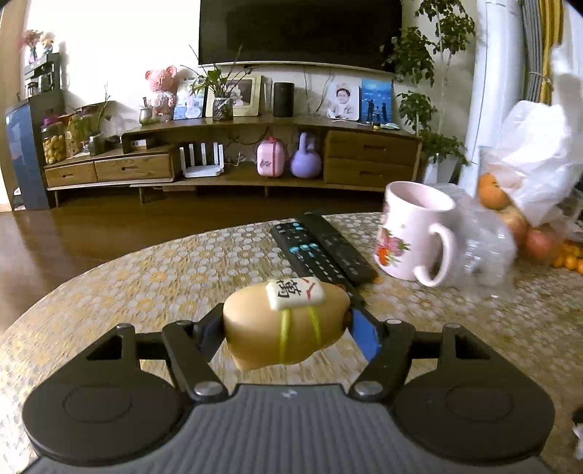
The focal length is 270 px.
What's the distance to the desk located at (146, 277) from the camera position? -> approx. 284 millimetres
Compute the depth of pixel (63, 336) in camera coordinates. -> approx. 195 millimetres
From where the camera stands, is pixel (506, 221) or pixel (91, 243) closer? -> pixel (506, 221)
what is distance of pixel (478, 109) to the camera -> approx. 1188 millimetres
